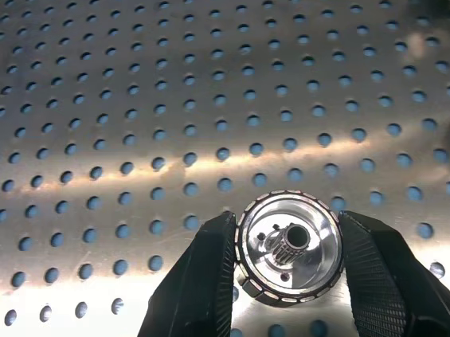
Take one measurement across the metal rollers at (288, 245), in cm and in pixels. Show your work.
Actual size ≈ 3.8 cm
Edge pixels: (280, 190), (297, 303)
Size in pixels = sqrt((297 - 280)^2 + (303 - 190)^2) = 114 px
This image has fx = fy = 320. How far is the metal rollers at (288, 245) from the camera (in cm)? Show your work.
Distance from the camera = focal length * actual size / size in pixels = 320 * 3.8 / 114 = 10.7 cm
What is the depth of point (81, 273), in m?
0.149
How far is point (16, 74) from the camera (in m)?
0.203
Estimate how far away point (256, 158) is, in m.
0.162
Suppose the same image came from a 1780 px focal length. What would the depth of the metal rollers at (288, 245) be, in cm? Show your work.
Distance from the camera = focal length * actual size / size in pixels = 1780 * 3.8 / 114 = 59.3 cm
